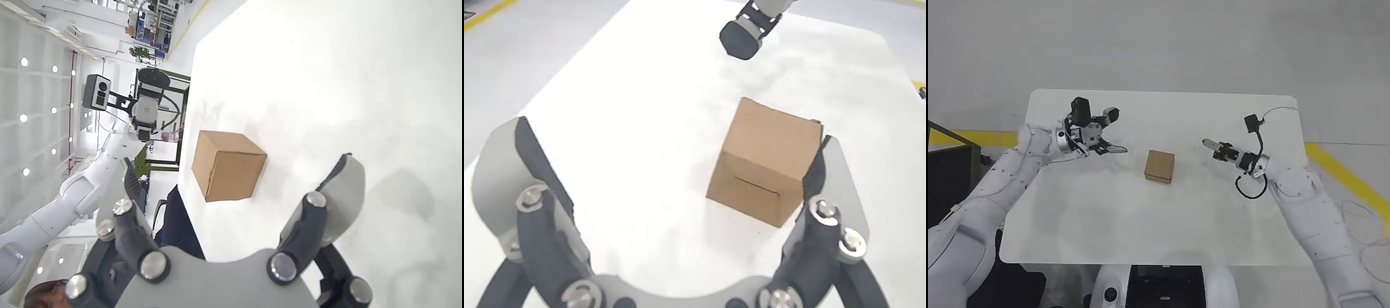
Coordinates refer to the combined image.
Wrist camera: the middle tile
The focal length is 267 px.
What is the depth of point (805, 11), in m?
2.15
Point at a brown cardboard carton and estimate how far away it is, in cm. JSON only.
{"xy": [769, 171], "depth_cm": 22.1}
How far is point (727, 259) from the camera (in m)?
0.24
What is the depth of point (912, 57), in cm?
173.7
